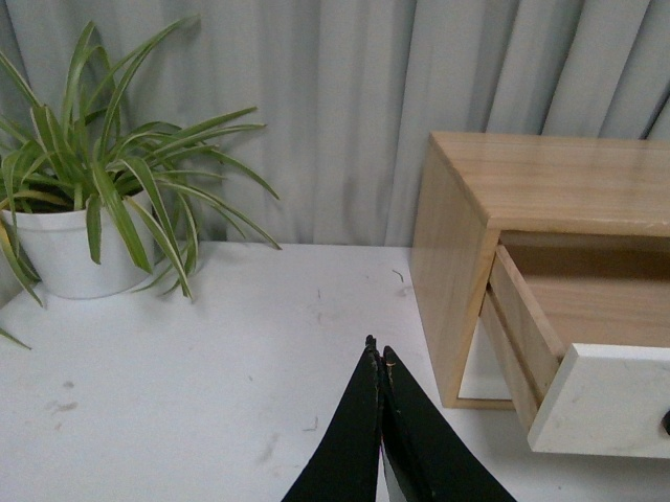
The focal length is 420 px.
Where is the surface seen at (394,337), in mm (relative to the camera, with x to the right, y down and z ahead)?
(72, 98, 511)

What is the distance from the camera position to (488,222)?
0.313 meters

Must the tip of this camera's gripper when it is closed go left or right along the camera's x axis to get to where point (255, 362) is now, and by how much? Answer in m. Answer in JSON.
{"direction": "left", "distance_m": 0.097}

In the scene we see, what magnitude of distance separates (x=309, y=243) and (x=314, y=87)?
0.247 meters

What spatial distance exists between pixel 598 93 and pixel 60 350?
0.723m

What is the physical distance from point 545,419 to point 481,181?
21.5 cm

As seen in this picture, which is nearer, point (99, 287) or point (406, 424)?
point (406, 424)

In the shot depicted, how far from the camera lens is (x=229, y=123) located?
1.924ft

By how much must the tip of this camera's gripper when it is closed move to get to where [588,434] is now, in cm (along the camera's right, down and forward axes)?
(13.4, 7.9, 13.1)

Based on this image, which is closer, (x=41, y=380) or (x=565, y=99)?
(x=41, y=380)

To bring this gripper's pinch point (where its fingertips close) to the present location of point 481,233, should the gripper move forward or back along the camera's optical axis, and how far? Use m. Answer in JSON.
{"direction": "forward", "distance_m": 0.223}

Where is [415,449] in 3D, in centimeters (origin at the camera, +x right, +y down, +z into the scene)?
(1.3, 3.1, 6.7)

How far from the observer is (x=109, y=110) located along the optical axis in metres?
0.546

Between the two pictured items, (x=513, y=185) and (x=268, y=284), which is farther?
(x=268, y=284)

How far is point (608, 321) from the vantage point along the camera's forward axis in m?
0.342

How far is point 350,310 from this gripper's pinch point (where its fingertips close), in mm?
456

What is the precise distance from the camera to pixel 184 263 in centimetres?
60.3

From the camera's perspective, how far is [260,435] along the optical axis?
0.385 metres

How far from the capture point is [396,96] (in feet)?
1.843

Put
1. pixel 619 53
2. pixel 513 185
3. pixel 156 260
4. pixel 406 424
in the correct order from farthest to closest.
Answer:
pixel 156 260 > pixel 619 53 > pixel 513 185 > pixel 406 424

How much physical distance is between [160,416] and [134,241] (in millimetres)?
186

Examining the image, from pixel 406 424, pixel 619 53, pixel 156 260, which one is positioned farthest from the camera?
pixel 156 260

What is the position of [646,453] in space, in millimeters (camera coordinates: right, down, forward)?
(180, 113, 239)

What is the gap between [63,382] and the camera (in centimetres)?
42.9

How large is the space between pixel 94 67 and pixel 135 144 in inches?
4.46

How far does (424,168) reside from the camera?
1.791 feet

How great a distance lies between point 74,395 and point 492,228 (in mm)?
424
